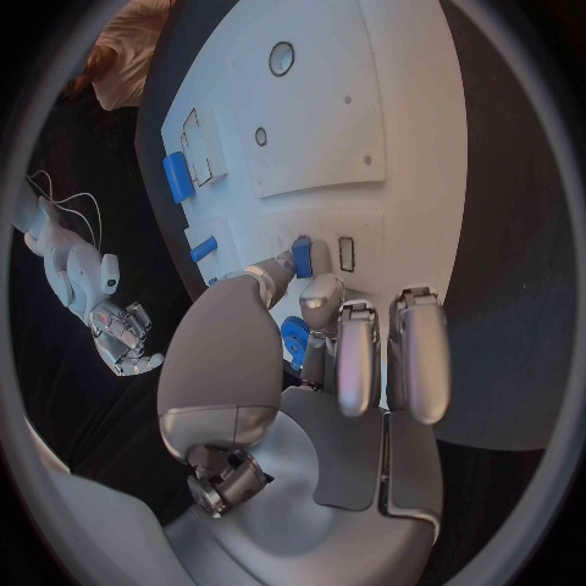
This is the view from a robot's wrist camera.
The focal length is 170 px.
farther object (the spot at (248, 197) | the spot at (331, 192)):
the spot at (248, 197)
nearer the camera, the spot at (408, 148) or the spot at (283, 245):
the spot at (408, 148)
the spot at (407, 277) depth:
10.7 cm
depth reading for the spot at (320, 132):
8.9 cm
